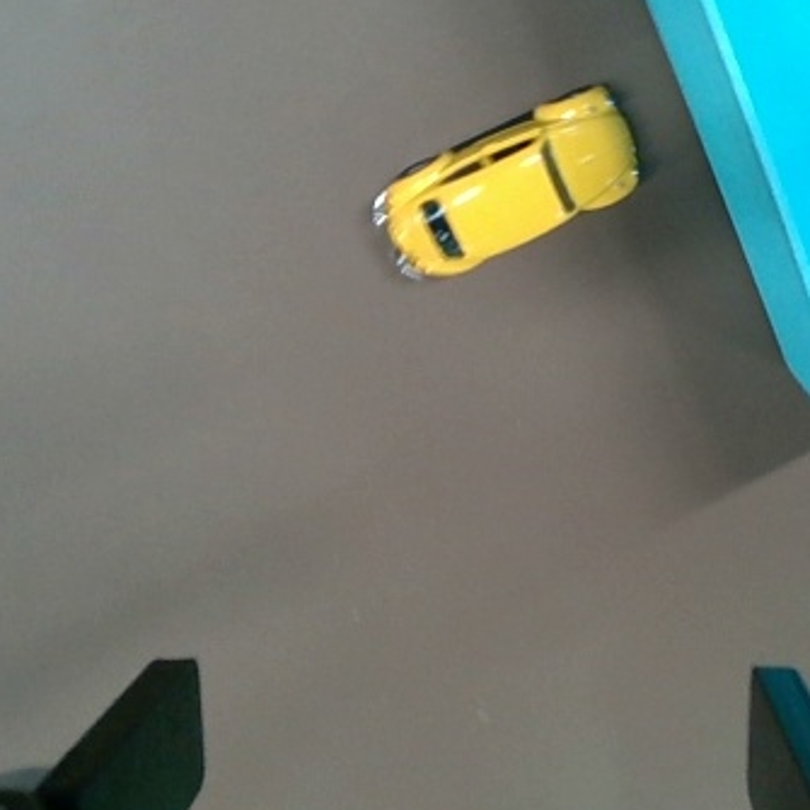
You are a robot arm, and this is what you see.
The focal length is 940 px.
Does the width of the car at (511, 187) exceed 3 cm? yes
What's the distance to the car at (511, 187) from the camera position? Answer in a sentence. The car at (511, 187) lies at roughly 37.3 cm from the camera.
